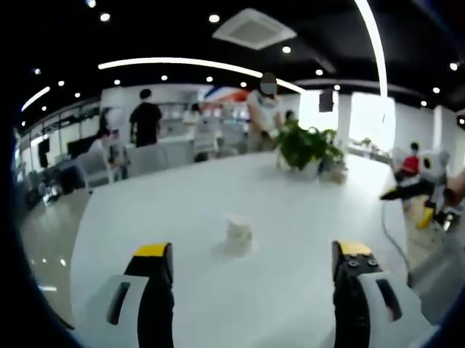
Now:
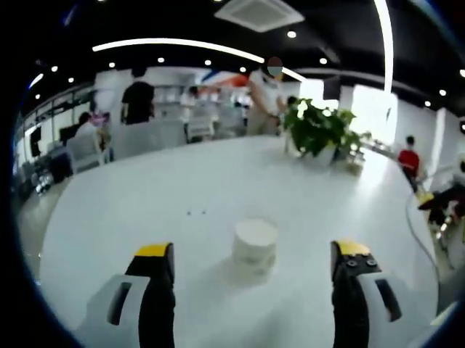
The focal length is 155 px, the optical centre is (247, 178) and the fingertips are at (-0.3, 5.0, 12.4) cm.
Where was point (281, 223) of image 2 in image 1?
[270, 231]
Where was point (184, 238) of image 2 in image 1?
[186, 244]
